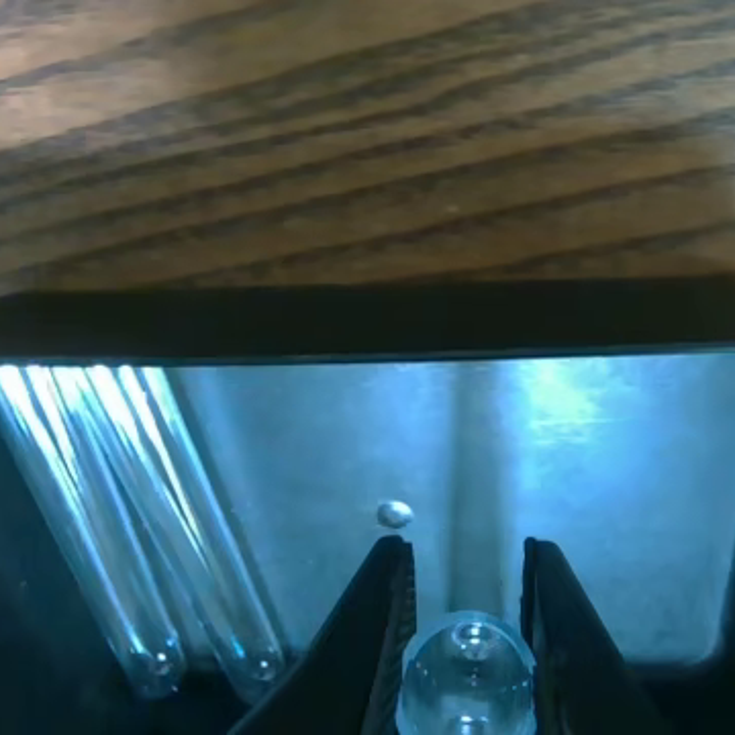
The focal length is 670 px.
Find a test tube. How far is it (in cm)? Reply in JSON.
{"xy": [47, 431], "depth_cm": 14.6}
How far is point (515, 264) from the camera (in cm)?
12.7
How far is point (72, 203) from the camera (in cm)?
12.5
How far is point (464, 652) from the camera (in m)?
0.073
